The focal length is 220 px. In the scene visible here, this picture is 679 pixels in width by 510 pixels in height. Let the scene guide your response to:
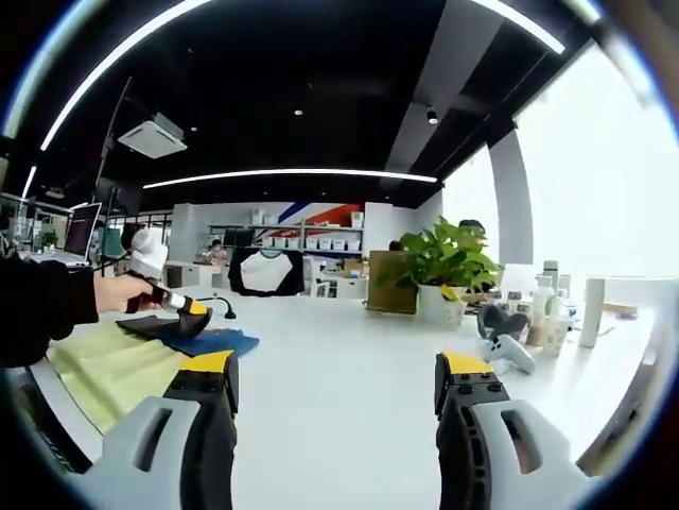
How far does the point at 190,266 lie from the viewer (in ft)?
10.44

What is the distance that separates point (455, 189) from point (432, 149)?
33.56 inches

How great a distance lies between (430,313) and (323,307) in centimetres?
45.0

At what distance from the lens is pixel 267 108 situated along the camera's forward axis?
2.54m

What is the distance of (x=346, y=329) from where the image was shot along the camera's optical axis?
61.1cm

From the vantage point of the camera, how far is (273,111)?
2.60 metres

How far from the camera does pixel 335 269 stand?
12.034ft

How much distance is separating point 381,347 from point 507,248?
2.48m

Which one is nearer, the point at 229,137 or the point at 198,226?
the point at 229,137

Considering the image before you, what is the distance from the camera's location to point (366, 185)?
5.13m

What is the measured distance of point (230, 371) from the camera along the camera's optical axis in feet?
0.30

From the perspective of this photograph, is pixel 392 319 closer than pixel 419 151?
Yes

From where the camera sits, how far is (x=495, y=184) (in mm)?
2244

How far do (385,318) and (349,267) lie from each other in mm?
2521

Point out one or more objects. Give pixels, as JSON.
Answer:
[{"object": "garment", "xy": [106, 367]}]

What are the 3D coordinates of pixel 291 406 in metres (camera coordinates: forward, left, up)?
(0.235, 0.059, -0.195)

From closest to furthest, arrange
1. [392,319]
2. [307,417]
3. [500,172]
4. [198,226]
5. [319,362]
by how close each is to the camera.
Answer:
[307,417] → [319,362] → [392,319] → [500,172] → [198,226]

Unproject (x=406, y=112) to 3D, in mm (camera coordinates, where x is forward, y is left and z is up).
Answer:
(2228, -846, 1724)
